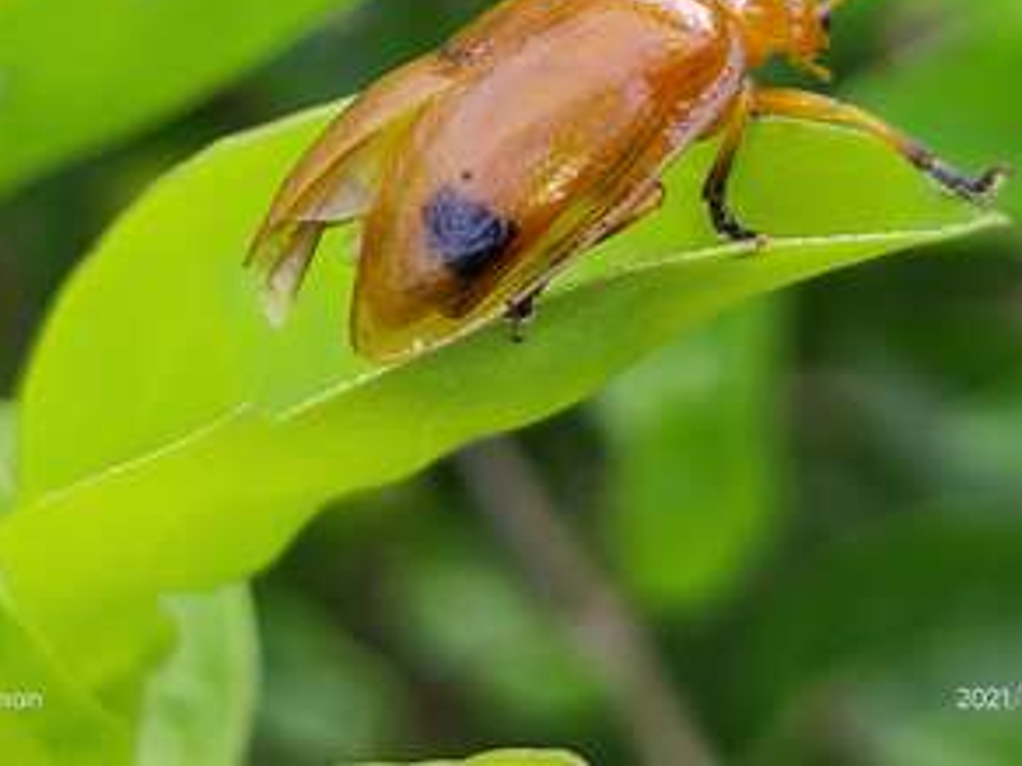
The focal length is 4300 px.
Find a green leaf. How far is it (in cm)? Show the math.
Position in the image: (313, 414)
Opposite edges: (26, 470), (992, 218)
Apparent size = sqrt((992 - 26)^2 + (470 - 218)^2) = 998 px
True size: about 1.9 cm
Depth = focal length * true size / apparent size = 4300 * 1.9 / 998 = 8.2 cm
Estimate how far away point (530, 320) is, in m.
0.082
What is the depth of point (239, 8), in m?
0.095
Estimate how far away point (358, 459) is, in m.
0.080
